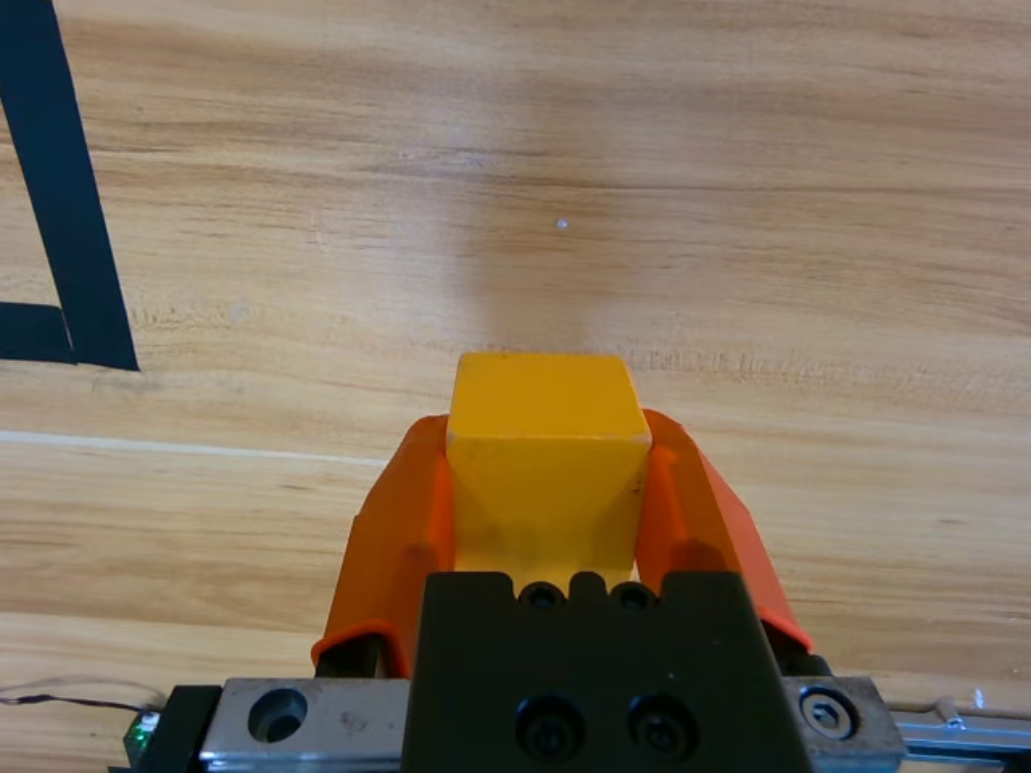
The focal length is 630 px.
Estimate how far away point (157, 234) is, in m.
0.181
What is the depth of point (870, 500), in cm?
22.3
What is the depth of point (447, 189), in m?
0.173
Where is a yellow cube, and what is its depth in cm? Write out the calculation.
Position in the image: (550, 438)
Edges: (451, 471), (645, 471)
Span in pixels = 645 - 451 = 194 px
Actual span ≈ 3.9 cm
Depth = focal length * actual span / span in pixels = 630 * 3.9 / 194 = 12.7 cm
